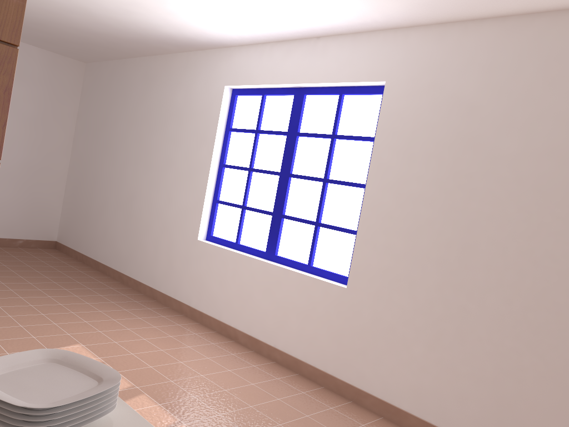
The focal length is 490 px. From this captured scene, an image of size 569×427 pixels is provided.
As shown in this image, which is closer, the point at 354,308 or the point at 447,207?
the point at 447,207

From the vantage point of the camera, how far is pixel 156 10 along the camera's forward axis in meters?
3.84

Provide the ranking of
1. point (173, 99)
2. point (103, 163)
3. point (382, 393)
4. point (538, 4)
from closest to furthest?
1. point (538, 4)
2. point (382, 393)
3. point (173, 99)
4. point (103, 163)

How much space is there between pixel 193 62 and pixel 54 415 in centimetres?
449

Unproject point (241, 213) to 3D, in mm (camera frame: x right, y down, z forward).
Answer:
(-373, -2, 4324)

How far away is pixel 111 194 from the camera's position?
225 inches

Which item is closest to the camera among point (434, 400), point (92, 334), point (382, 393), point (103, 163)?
point (434, 400)

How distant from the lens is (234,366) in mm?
3507

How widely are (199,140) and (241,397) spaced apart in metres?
2.53

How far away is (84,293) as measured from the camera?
4664mm

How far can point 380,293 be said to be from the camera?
3.21 metres

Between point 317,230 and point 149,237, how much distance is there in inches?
84.0

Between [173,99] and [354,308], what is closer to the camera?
[354,308]

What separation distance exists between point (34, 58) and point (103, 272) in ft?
9.19

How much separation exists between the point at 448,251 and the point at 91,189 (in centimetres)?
461

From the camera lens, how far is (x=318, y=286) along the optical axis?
3.56 metres

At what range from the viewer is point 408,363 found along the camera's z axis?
3.03 metres

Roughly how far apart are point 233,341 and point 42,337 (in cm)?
143

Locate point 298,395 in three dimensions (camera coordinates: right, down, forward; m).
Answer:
(0.09, 1.18, 3.21)

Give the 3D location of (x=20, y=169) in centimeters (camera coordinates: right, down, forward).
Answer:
(-330, -54, 615)

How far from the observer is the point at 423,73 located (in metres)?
3.15

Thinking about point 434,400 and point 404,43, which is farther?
point 404,43

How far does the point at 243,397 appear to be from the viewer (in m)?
3.01
